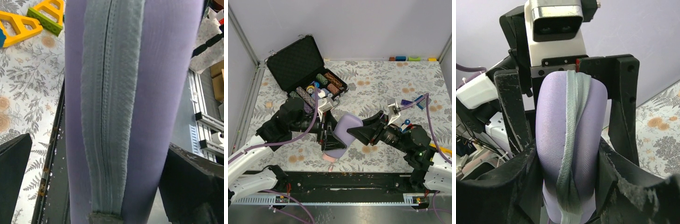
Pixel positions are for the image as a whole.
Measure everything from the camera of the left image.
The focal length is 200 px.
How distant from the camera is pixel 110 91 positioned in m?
0.067

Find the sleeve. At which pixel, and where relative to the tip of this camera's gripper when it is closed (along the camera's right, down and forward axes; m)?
(126, 93), offset (0.022, -0.026, -0.081)

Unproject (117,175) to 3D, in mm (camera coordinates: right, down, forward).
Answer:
(2, 27, 85)

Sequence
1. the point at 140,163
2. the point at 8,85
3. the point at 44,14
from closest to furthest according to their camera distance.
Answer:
the point at 140,163, the point at 8,85, the point at 44,14

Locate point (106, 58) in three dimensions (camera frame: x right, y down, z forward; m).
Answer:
(-0.002, -0.017, 0.063)

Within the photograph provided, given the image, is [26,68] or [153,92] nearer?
[153,92]

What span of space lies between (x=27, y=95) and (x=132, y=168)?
40.2cm

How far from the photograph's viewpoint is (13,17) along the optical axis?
18.18 inches

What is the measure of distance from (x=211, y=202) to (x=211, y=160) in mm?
744

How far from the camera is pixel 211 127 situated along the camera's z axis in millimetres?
814

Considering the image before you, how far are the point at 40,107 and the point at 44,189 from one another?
175mm

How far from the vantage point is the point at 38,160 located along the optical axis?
0.389 meters

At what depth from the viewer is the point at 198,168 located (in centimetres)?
8.8

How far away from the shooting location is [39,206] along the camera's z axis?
0.359 metres

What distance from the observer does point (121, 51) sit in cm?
6.1

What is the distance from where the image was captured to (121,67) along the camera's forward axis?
6.3 centimetres

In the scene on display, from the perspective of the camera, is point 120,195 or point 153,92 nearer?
point 153,92
